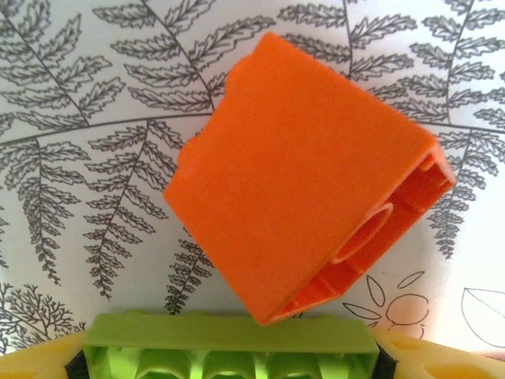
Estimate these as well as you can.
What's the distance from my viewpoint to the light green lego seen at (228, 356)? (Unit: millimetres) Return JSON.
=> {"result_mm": 81}
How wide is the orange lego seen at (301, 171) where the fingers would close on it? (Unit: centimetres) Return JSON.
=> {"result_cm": 3}
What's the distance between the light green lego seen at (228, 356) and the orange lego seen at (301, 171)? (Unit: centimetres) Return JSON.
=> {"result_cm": 5}
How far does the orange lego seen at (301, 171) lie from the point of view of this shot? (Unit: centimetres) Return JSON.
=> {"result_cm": 5}
